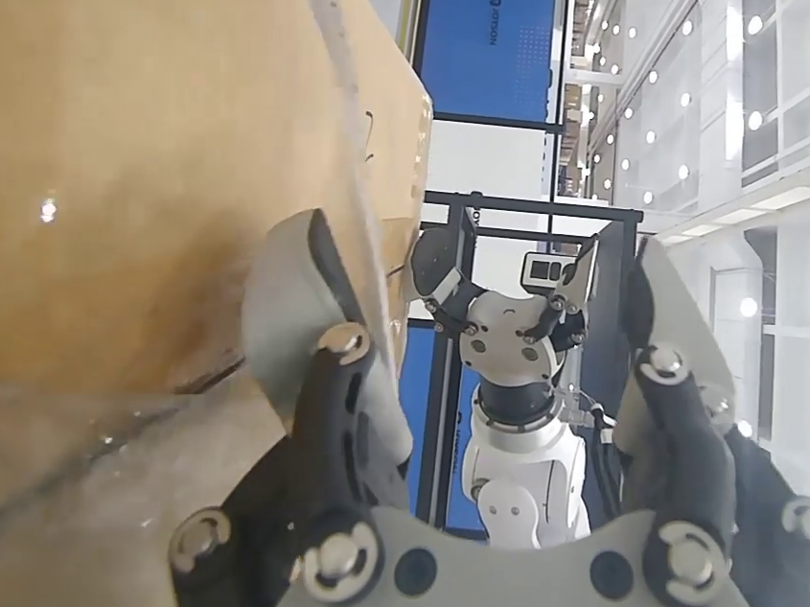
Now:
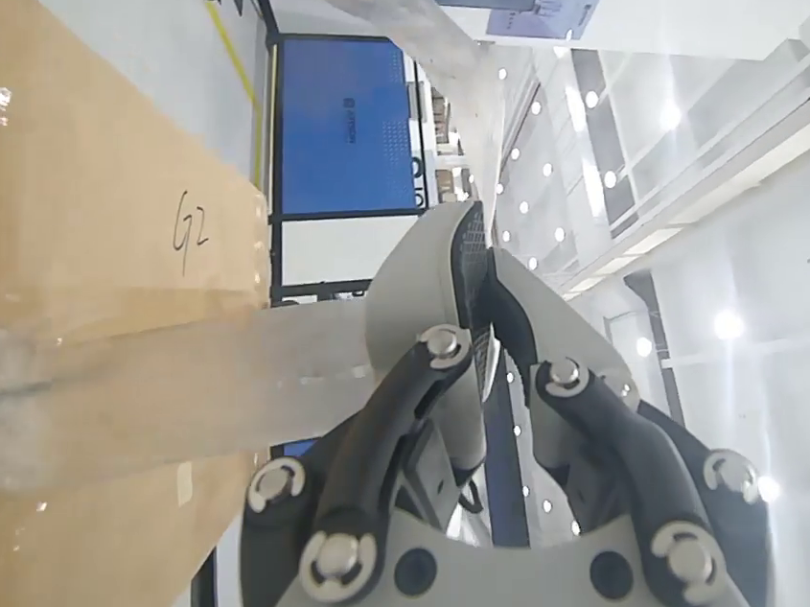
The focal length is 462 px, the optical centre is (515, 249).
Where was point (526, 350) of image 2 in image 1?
on the gripper
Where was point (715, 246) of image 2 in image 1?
out of view
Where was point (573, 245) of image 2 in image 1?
[696, 186]
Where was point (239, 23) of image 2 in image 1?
out of view
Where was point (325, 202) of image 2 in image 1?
[456, 103]
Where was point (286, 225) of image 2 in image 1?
hidden
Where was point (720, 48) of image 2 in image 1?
out of view
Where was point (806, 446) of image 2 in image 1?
out of view
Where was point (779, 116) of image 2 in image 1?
out of view
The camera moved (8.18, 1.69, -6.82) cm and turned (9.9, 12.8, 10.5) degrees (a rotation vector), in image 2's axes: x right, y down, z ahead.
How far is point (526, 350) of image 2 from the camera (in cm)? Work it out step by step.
In image 1: it moves with the camera, so can't triangulate
Depth by eye ~ 10.6 cm
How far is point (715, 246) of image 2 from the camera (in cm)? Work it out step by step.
In image 1: out of view, so can't triangulate
Depth by eye ~ 540.7 cm
